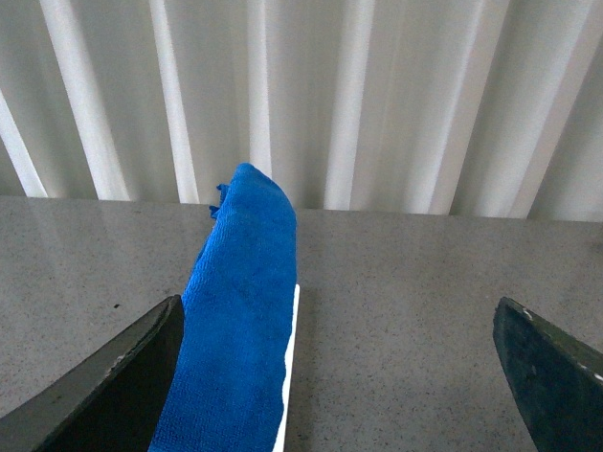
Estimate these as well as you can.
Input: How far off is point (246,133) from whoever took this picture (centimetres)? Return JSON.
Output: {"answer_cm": 67.4}
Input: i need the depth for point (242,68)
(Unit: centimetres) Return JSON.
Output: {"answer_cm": 60.7}
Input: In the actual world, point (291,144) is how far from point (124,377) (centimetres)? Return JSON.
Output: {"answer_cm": 61.6}
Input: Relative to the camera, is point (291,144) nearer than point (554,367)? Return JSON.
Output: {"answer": false}
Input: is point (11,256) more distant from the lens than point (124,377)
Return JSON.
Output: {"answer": true}
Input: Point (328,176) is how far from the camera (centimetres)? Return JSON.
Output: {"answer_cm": 70.6}
